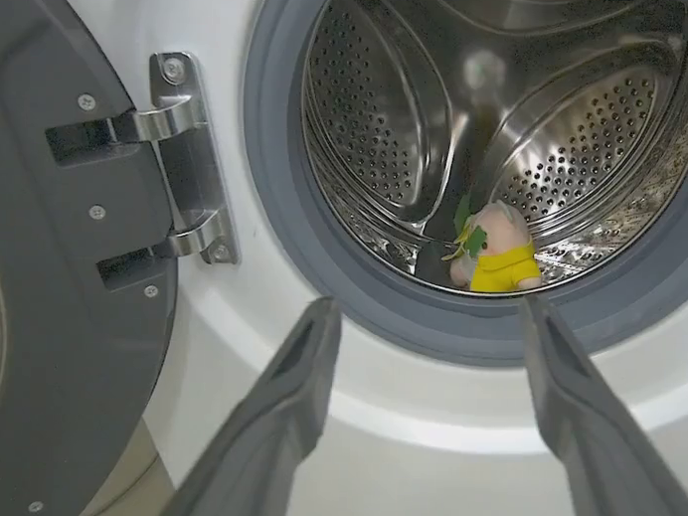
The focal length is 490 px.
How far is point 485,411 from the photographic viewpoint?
0.404m

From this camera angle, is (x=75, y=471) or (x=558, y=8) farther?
(x=558, y=8)

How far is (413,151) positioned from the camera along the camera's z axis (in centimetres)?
72.2

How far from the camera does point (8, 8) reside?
24.8 centimetres

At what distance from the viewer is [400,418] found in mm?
420

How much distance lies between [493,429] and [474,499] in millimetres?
82

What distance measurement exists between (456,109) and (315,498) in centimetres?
52.4

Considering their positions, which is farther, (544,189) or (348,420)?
(544,189)

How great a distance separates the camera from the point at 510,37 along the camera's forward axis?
0.617 meters

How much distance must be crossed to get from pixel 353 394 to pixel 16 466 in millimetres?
228

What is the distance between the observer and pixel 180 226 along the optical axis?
359 millimetres

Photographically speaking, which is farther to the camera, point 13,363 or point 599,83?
point 599,83

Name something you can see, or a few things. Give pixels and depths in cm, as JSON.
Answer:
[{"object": "plush toy", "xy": [496, 253], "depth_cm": 49.5}]

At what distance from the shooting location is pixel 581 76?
624 mm

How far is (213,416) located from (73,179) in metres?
0.239

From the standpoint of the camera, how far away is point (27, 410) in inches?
12.24

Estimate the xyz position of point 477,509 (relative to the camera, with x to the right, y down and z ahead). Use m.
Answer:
(0.125, 0.242, 0.438)

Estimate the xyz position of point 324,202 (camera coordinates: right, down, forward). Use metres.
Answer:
(-0.016, -0.047, 0.430)
